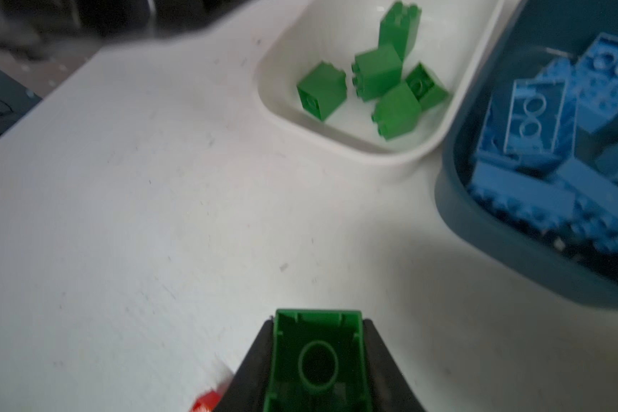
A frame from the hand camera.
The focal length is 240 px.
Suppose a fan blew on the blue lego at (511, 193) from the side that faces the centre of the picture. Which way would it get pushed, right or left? right
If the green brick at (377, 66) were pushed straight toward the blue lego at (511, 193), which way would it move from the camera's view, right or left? right
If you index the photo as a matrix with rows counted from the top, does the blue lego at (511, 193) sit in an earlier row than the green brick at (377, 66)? no
